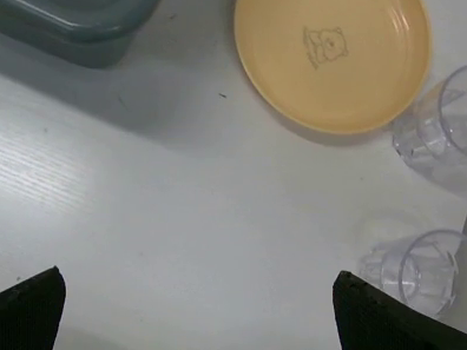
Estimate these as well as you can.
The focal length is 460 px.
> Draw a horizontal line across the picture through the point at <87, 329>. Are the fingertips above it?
yes
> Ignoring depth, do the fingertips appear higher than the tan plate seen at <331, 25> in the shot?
no
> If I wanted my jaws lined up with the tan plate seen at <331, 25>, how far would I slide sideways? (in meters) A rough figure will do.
0.12 meters right
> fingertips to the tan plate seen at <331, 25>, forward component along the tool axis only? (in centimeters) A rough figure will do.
36 centimeters
